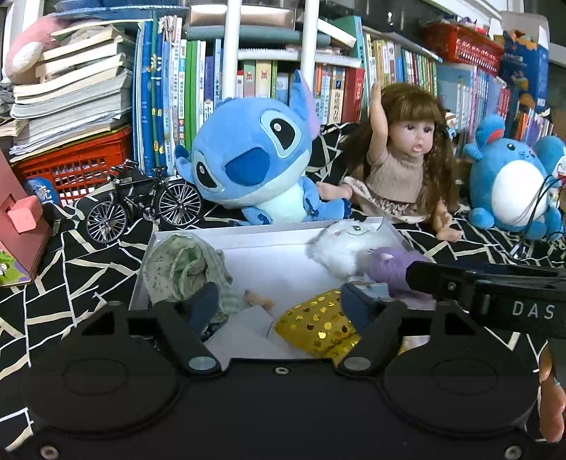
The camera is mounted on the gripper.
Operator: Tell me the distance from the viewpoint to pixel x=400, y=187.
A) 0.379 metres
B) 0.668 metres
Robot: A
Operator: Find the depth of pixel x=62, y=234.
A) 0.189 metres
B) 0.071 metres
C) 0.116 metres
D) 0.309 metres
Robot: D
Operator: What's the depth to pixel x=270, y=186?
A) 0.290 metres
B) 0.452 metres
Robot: A
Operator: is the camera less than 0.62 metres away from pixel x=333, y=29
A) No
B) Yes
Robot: B
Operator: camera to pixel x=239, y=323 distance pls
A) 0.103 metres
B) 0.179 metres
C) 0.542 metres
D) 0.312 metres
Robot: B
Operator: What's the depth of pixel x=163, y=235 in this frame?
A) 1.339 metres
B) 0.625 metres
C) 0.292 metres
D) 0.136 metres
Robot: C
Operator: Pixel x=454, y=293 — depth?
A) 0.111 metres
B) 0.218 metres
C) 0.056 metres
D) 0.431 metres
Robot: A
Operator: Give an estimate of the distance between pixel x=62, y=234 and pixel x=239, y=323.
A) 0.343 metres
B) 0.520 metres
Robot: A
